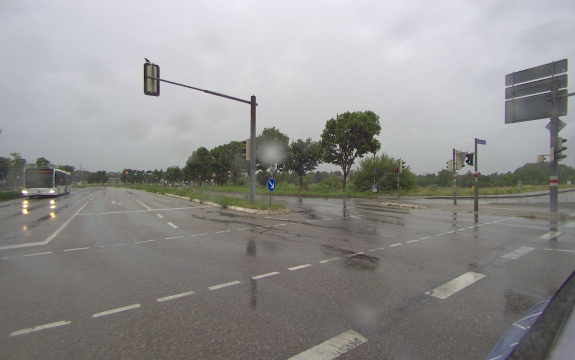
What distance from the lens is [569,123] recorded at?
45.1 ft

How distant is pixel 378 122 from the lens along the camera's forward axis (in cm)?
3380

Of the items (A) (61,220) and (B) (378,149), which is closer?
(A) (61,220)

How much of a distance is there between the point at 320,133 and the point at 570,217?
25.7 meters

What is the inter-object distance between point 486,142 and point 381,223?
8.99 meters

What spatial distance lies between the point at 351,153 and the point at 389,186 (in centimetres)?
654

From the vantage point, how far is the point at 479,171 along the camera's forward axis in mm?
14416

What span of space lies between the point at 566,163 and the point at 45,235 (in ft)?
66.9

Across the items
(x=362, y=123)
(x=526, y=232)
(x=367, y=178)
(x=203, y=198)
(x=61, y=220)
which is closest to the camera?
(x=526, y=232)

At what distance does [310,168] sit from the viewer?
4265 cm

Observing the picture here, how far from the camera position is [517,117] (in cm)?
1555

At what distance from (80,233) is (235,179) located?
55711mm

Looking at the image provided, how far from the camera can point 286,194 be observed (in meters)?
32.3

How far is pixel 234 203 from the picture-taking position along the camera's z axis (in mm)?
15765

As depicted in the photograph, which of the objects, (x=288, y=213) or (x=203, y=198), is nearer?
(x=288, y=213)

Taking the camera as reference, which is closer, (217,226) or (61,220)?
(217,226)

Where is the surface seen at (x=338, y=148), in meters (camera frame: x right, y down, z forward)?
(6.58, -3.21, 35.38)

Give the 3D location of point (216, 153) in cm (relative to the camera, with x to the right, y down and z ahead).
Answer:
(-1552, -517, 6859)

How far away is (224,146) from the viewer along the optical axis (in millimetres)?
63674

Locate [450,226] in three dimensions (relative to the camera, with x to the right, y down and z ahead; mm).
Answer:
(5148, 1488, 9180)

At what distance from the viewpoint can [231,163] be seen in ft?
216

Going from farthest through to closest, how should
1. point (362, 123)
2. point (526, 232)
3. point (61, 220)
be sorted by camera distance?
1. point (362, 123)
2. point (61, 220)
3. point (526, 232)

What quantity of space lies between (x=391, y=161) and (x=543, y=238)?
32837 millimetres
